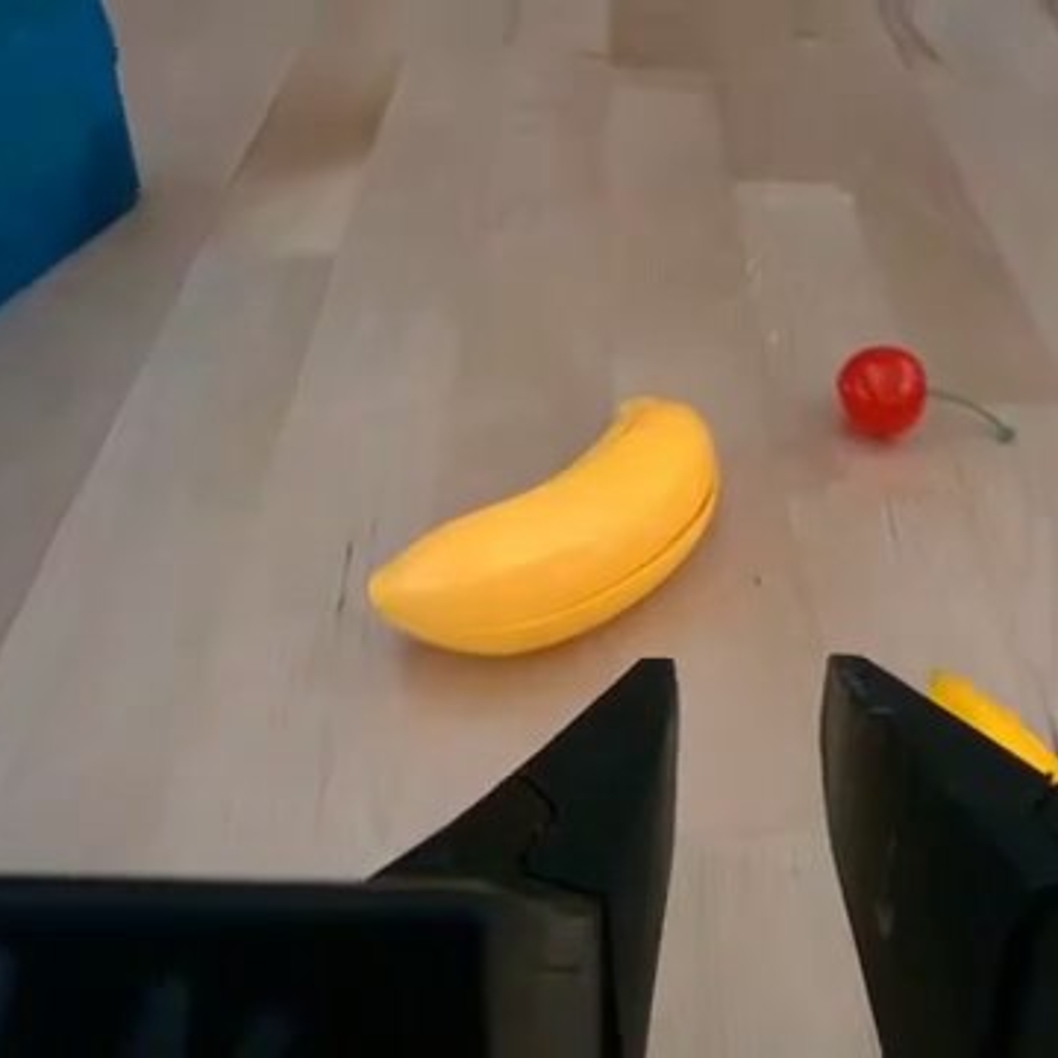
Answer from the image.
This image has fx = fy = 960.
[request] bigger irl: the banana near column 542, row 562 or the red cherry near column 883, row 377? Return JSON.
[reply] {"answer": "banana"}
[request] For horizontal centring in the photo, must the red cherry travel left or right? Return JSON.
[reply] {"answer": "left"}
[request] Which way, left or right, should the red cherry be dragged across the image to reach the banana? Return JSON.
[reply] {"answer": "left"}
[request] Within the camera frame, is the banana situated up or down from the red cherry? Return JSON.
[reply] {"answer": "down"}
